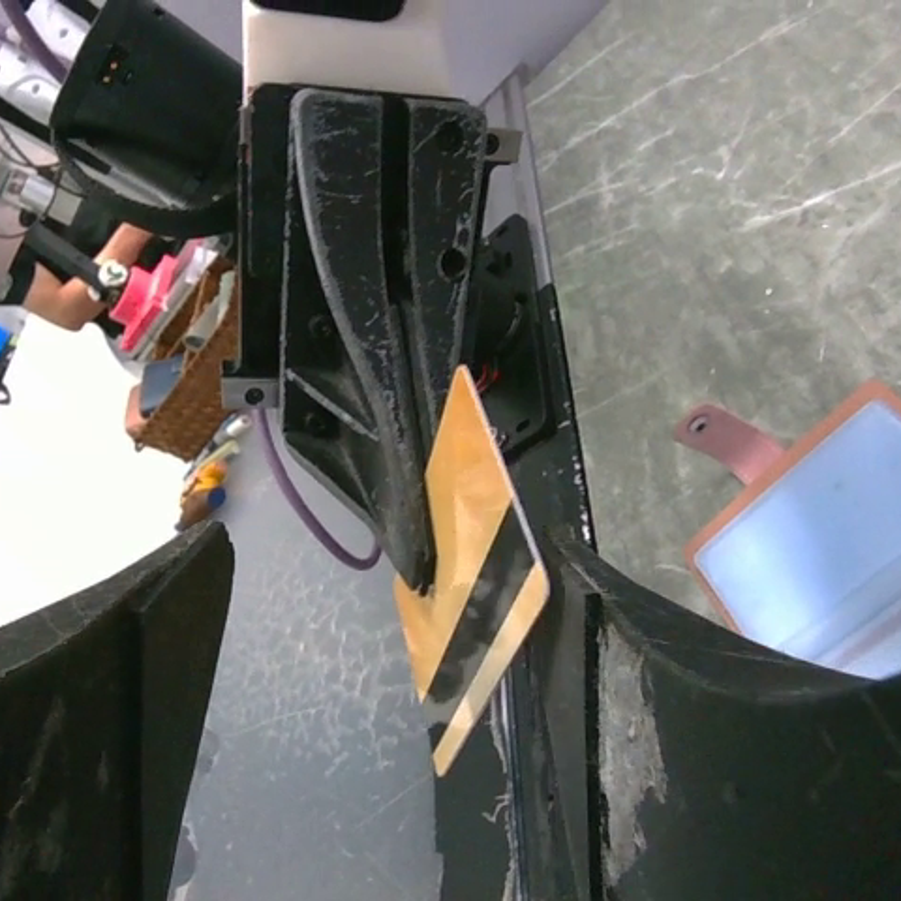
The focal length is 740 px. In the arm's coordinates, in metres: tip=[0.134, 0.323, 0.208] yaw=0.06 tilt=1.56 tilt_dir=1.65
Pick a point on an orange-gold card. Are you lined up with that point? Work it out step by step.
Orange-gold card: pixel (477, 564)
Where the gripper would land if it went straight down: (446, 552)
Error right in the picture ≈ 0.011 m
Error up in the picture ≈ -0.009 m
Picture right, in the arm's axes = (cos(yaw), sin(yaw)) = (cos(0.06), sin(0.06)) = (0.998, 0.060)
Picture up, in the arm's axes = (-sin(yaw), cos(yaw)) = (-0.060, 0.998)
Move = error right × picture right + error up × picture up = 0.011 × (0.998, 0.060) + (-0.009) × (-0.060, 0.998) = (0.012, -0.008) m
Goal = tip + move = (0.134, 0.323) + (0.012, -0.008) = (0.146, 0.315) m
Length of the move = √(0.012² + (-0.008)²) = 0.014 m
Lined up (within 0.02 m)? 0.014 < 0.02, so yes
